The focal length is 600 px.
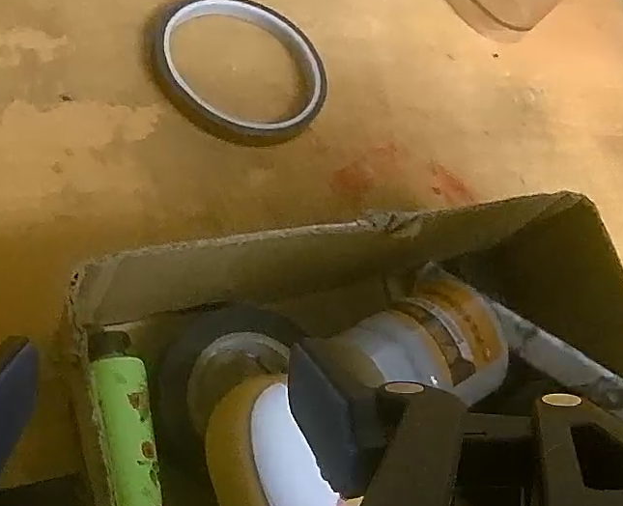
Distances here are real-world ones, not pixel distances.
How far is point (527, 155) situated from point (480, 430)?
0.26m

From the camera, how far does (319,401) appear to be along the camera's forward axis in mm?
112

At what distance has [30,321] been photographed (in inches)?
6.92

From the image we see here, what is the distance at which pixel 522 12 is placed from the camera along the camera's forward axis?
325 millimetres

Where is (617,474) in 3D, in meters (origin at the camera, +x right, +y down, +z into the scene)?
(0.051, 0.035, 0.082)

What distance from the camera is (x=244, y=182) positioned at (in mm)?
229

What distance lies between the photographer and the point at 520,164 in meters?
0.32

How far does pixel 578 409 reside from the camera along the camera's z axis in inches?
3.69

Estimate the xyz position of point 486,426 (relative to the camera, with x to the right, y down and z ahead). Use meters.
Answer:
(0.030, 0.028, 0.092)

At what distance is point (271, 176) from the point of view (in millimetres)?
236

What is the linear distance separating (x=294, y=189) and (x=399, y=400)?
0.495 ft

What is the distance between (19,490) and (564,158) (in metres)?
0.33

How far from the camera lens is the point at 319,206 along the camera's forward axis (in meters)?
0.24
